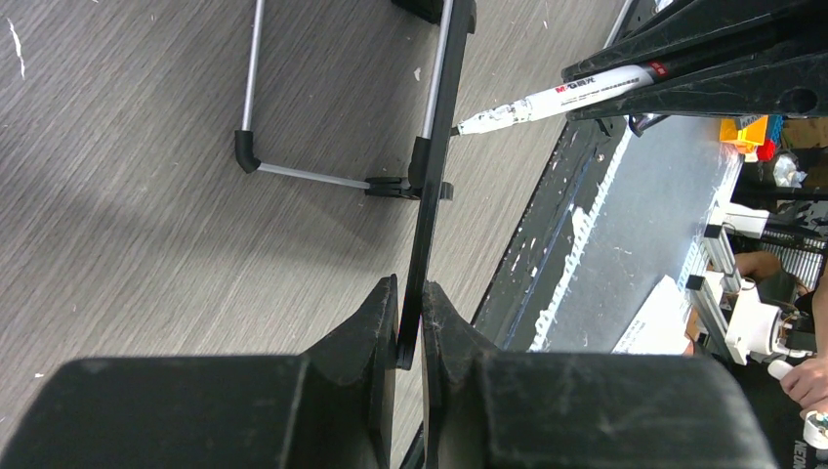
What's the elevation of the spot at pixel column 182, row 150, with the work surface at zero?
Approximately 0.000 m.
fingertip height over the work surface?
Approximately 0.163 m.
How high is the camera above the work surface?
Approximately 0.277 m.
